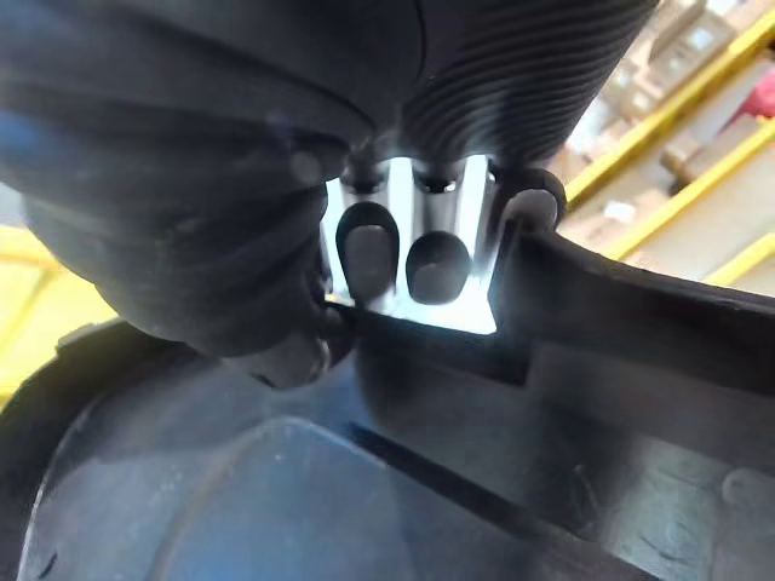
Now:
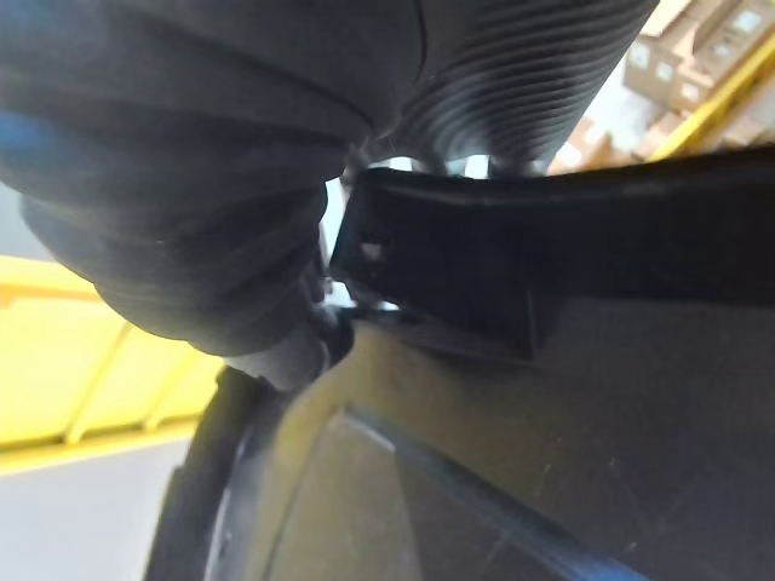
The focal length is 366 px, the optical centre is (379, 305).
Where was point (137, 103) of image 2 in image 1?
on the gripper
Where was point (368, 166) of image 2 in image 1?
on the gripper
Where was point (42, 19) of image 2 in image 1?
on the gripper
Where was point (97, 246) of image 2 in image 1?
on the gripper
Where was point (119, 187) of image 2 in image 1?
on the gripper
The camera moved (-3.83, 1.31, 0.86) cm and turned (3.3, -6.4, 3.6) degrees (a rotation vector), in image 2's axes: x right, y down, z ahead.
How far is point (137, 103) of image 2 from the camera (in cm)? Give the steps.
Match in image 1: it moves with the camera, so can't triangulate
Depth ≈ 3.4 cm
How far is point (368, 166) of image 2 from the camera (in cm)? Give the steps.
Match in image 1: it moves with the camera, so can't triangulate
Depth ≈ 8.4 cm
